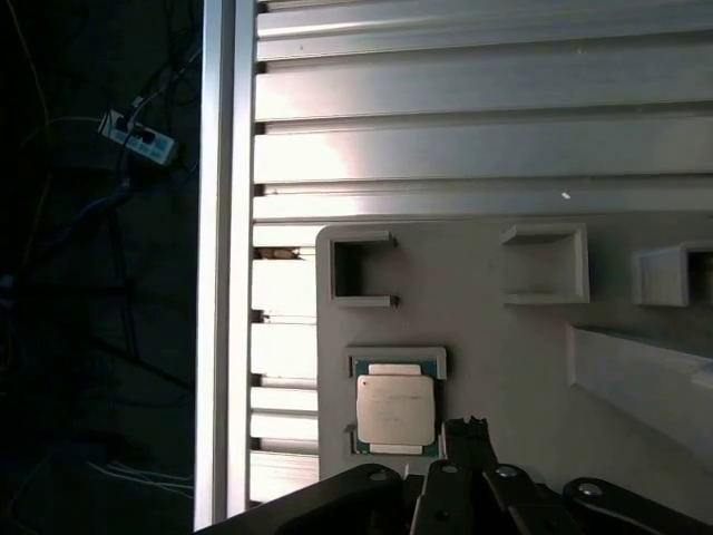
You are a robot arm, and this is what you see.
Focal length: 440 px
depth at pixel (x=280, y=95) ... 27 cm.
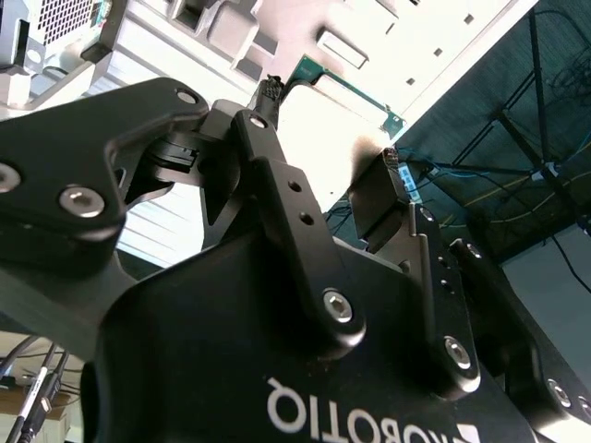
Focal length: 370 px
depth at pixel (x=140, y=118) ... 9 cm.
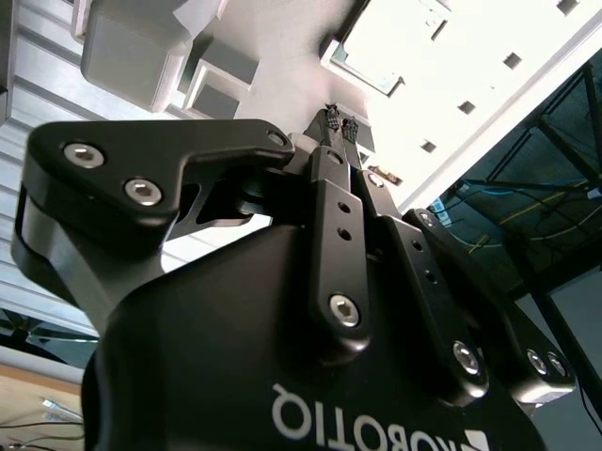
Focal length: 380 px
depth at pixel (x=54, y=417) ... 99 cm.
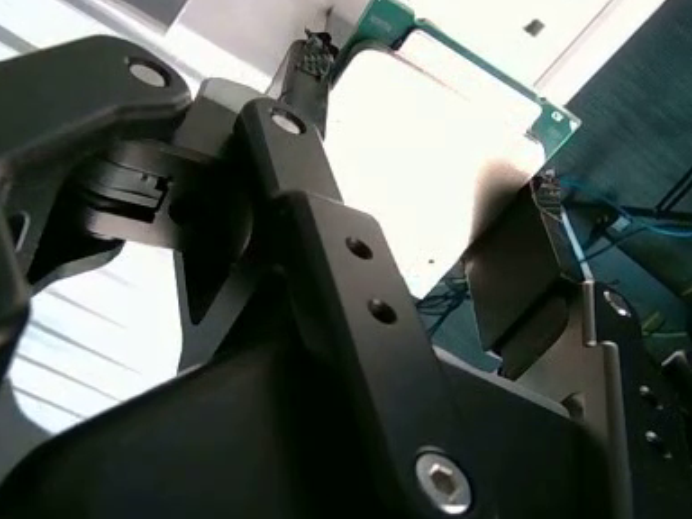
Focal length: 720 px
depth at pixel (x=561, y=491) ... 9 cm.
